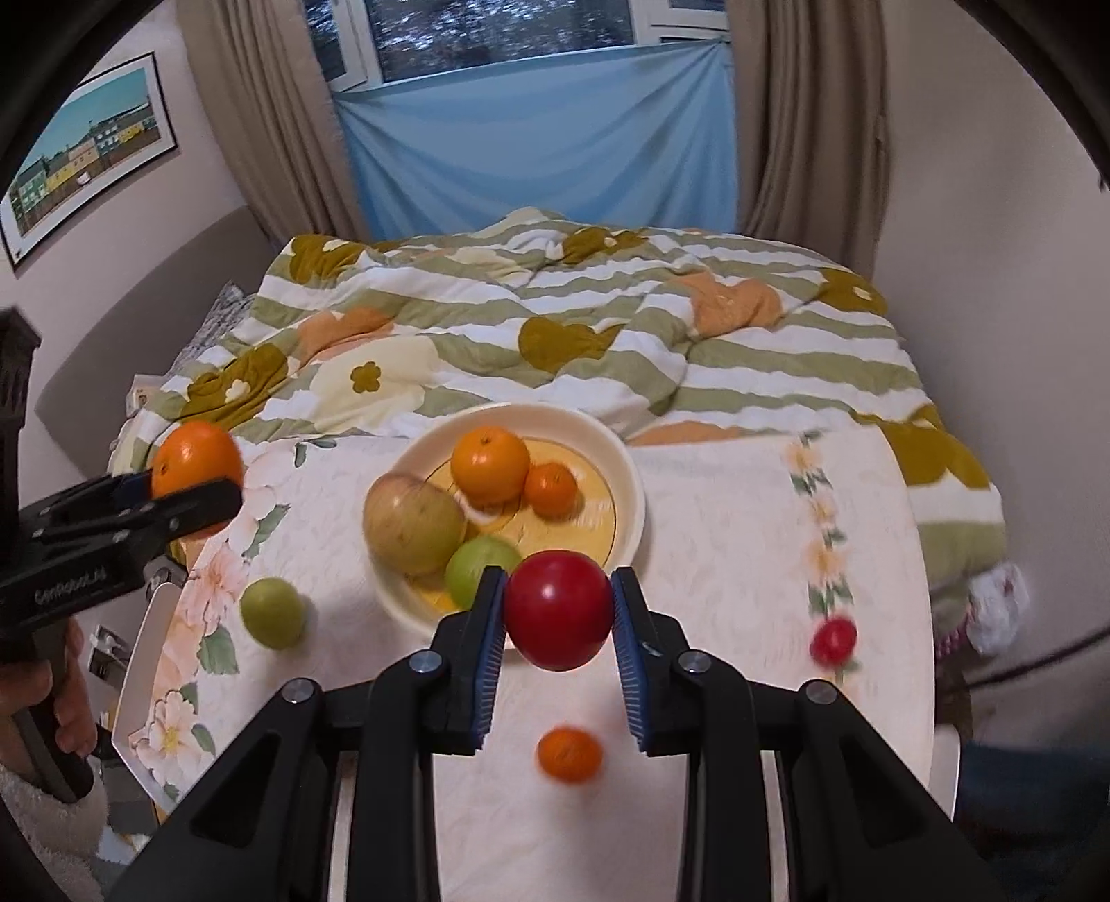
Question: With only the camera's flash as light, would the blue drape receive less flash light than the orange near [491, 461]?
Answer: yes

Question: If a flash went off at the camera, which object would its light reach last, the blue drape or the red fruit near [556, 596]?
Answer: the blue drape

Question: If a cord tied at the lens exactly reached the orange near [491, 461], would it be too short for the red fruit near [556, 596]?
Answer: no

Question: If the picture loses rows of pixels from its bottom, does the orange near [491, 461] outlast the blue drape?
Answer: no

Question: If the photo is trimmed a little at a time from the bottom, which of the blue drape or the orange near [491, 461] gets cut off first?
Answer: the orange

